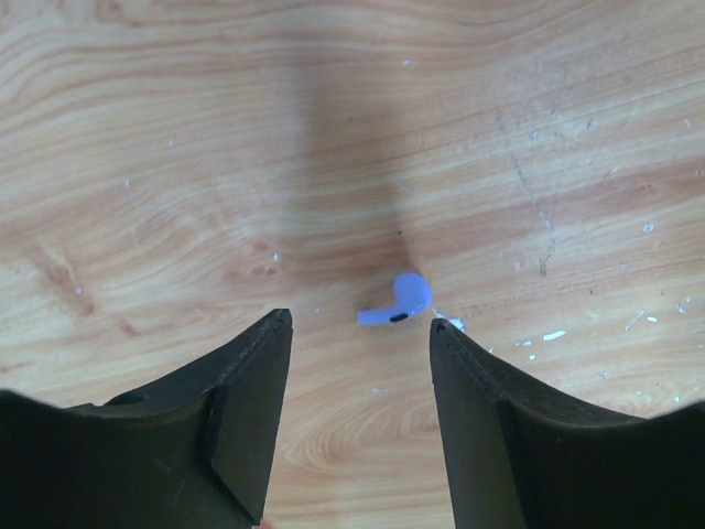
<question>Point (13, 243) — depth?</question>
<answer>The depth is 0.18 m.</answer>
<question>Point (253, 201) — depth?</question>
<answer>The depth is 0.16 m.</answer>
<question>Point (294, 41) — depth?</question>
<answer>The depth is 0.14 m.</answer>
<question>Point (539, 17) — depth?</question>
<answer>The depth is 0.13 m.</answer>
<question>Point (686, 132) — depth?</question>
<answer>The depth is 0.14 m.</answer>
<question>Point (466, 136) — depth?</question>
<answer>The depth is 0.15 m.</answer>
